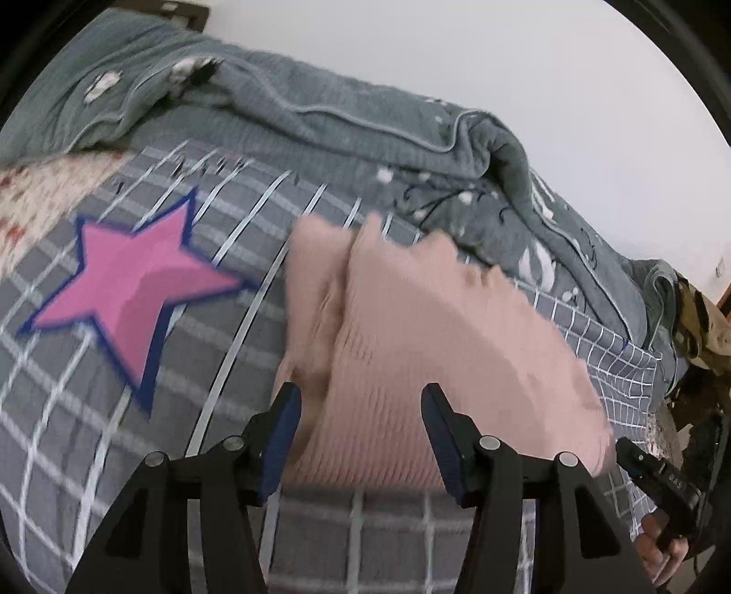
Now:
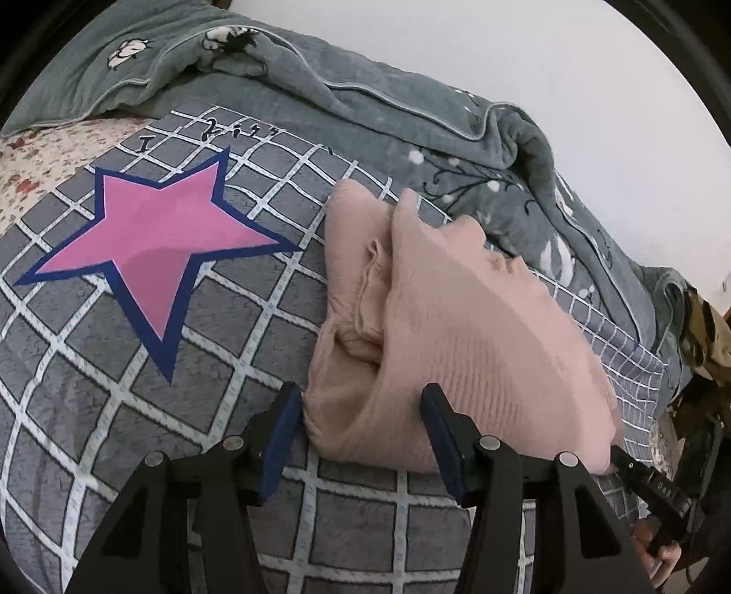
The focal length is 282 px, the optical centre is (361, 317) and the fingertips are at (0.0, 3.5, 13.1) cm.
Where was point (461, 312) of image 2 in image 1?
[418, 337]
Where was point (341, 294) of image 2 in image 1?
[298, 332]
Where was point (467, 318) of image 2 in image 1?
[424, 343]
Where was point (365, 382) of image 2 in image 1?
[316, 416]
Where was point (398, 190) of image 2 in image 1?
[366, 213]
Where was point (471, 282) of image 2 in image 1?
[431, 304]
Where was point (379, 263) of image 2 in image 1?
[333, 298]
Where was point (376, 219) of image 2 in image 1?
[335, 250]
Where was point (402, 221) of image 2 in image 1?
[361, 250]
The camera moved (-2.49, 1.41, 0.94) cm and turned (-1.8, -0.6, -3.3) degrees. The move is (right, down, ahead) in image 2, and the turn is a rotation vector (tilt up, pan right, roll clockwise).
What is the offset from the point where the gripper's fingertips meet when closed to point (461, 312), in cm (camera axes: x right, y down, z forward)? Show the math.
Same point in image 1: (418, 337)
Lens distortion: too large to triangulate
Depth by eye ≈ 14.4 cm
Right of the camera ≈ 5.4 cm
Down from the camera ≈ -0.3 cm
From the fingertips = (right, down, depth) - fingertips = (5.4, -0.3, 14.4) - (0.0, 3.5, 13.1) = (5.4, -3.8, 1.3) cm
Would the fingertips close on that exact spot? no
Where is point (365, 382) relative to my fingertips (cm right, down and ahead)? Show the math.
Same point in image 1: (316, 416)
Lens distortion: small
With the camera's turn undone = (316, 416) rotated by (1.8, 0.6, 3.3) degrees = (314, 403)
Shift in x = 314 - 365 = -51 px
Pixels from centre = 314 - 361 = -47 px
Depth = (focal length × move right - pixels from centre × move ahead) / shift = (282 × (-2.49) - (-47) × 0.94) / (-51) = (-702.18 - (-44.18)) / (-51) = -658 / (-51) = 12.9 cm
Right of the camera = (x - centre x) × depth / focal length = (365 - 361) × 12.9 / 282 = 0.2 cm
Down from the camera = (y - centre y) × depth / focal length = (382 - 317) × 12.9 / 282 = 3.0 cm
From the fingertips = (right, down, depth) - fingertips = (0.2, 3.0, 12.9) - (0.0, 3.5, 13.1) = (0.2, -0.5, -0.2) cm
Would the fingertips close on that exact spot? yes
